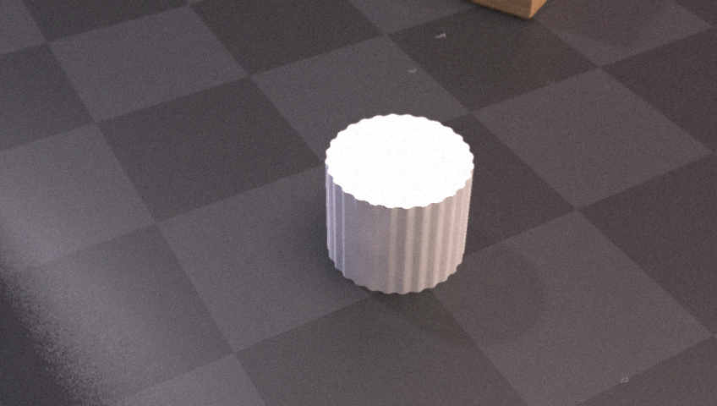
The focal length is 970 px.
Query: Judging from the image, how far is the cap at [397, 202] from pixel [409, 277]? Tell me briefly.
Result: 2.2 cm or so.
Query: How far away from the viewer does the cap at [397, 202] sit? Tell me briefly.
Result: 21.0 cm or so.
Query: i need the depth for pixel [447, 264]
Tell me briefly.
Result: Depth: 22.7 cm.
